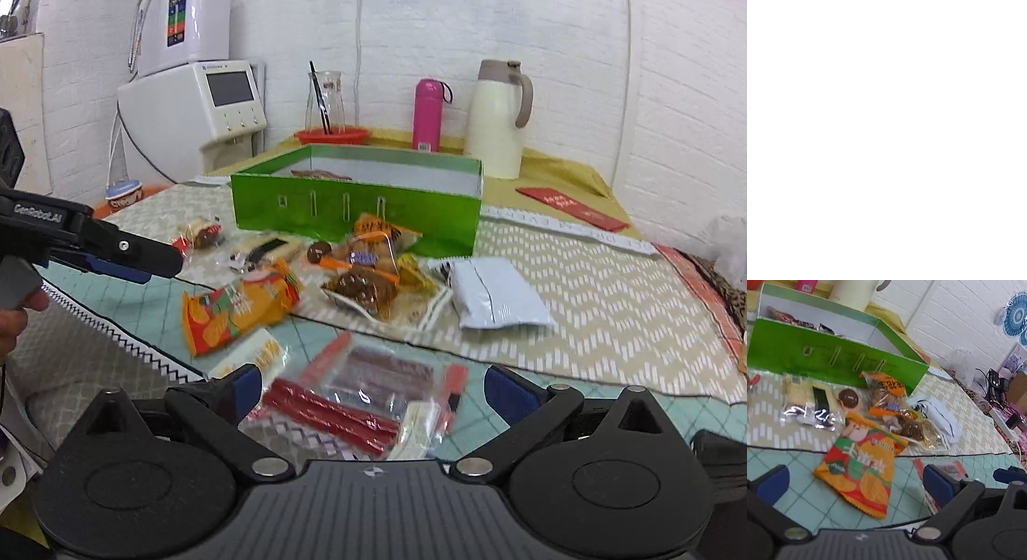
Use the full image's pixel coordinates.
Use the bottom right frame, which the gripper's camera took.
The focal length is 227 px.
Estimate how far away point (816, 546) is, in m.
0.052
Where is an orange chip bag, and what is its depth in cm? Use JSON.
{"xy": [861, 469], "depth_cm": 20.3}
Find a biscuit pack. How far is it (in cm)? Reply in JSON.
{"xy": [811, 404], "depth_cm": 23.4}
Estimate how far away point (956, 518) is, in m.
0.065
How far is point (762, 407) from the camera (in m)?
0.219
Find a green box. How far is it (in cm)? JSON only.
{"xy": [832, 356], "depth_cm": 28.4}
